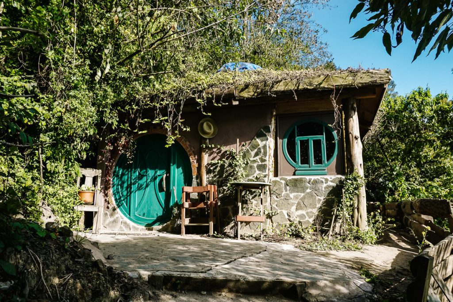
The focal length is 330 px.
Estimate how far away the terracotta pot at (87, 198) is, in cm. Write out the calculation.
Opposite edges: (78, 194), (94, 194)
Actual span ≈ 34.1 cm
Span in the image = 94 − 78 = 16 px
Depth = focal length × actual span ÷ span in the image = 330 × 34.1 ÷ 16 = 703.3 cm
